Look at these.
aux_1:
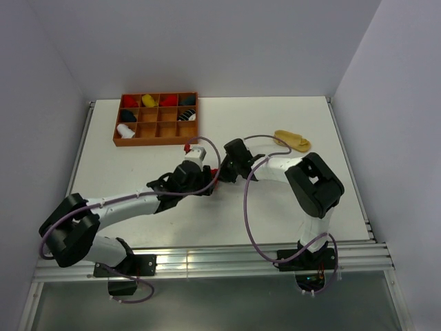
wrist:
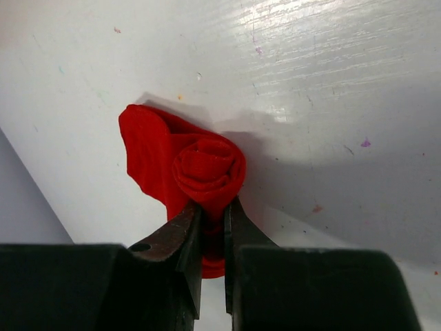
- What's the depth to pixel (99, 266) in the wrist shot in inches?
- 1.3 inches
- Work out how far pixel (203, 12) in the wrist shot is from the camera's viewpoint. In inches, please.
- 4.5 inches
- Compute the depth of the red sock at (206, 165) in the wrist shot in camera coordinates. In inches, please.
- 5.0 inches
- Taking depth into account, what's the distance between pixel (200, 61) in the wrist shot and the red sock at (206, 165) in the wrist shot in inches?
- 2.0 inches
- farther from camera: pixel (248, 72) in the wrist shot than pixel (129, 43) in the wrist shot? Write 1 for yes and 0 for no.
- 0
